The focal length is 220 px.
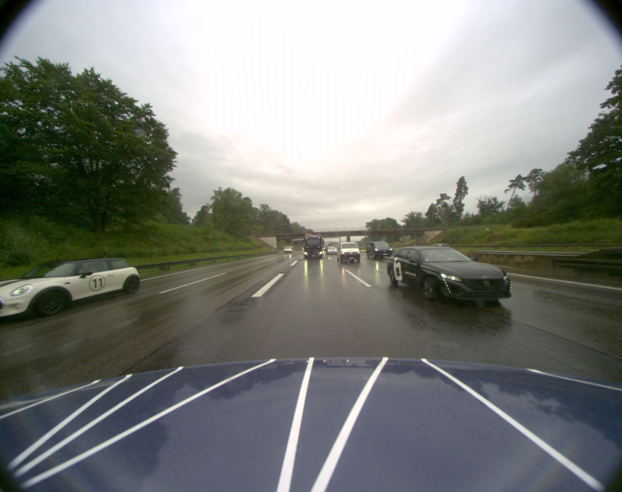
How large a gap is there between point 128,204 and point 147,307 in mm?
19439

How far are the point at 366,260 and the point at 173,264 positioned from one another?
1760cm

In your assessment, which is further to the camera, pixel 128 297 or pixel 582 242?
pixel 582 242

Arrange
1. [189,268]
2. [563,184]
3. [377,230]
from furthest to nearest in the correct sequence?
[377,230]
[563,184]
[189,268]

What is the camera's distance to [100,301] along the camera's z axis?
6.76 metres

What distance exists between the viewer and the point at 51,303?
218 inches

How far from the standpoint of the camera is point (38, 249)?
42.8 feet

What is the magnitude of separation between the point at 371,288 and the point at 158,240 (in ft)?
77.7

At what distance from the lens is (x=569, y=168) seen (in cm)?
4350

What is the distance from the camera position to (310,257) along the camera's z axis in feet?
98.0

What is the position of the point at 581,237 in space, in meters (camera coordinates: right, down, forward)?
(36.38, -1.43, 29.51)

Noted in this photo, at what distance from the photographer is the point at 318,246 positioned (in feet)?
96.3

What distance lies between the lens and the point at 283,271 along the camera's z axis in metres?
14.7

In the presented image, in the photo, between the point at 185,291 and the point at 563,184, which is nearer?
the point at 185,291

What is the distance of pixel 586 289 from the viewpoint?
6983 mm

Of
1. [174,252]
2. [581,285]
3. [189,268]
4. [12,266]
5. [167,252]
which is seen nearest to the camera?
[581,285]

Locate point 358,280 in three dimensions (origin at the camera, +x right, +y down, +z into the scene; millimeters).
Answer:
(2170, 1479, 10159)

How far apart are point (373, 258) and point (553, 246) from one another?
86.7 feet

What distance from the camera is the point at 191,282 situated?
11.3 meters

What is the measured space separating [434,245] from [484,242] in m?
13.2

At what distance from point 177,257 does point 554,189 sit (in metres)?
66.7

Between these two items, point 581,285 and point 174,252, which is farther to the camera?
point 174,252

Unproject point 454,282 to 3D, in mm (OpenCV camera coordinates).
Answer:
(3561, 849, 5461)
